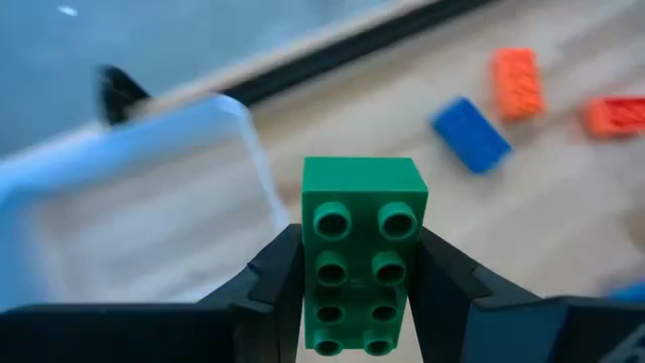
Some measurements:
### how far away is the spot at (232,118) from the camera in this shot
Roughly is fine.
Somewhere near 10 inches.

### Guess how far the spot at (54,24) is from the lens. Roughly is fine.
Somewhere near 48 inches.

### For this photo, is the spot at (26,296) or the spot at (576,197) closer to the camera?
I'd say the spot at (26,296).

